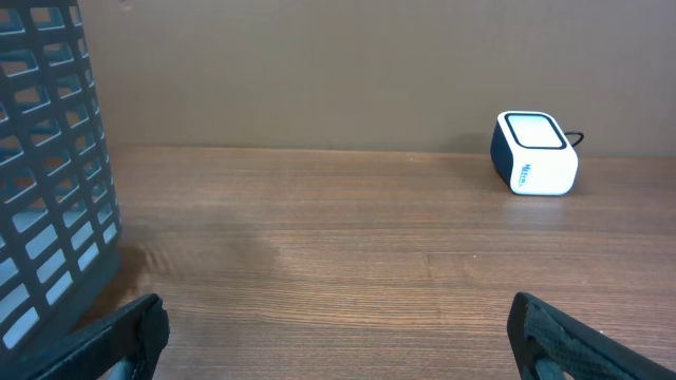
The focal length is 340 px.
Tell me the distance between the camera and the scanner at (536, 153). No need to be exact.
Answer: It's about 47 cm away.
Tell me the distance from the viewpoint to the basket wall at (48, 181). No need to be exact.
Answer: It's 24 cm away.
Determine whether the spot at (552, 323) is located at a distance greater than 20 cm from the camera.
Answer: no
How much is the distance from the spot at (552, 323) to the basket wall at (48, 181)? No need to be exact.
Answer: It's about 31 cm.
Tell me the distance from the viewpoint to the spot at (487, 119). No need to be exact.
Answer: The camera is 60 cm from the spot at (487, 119).
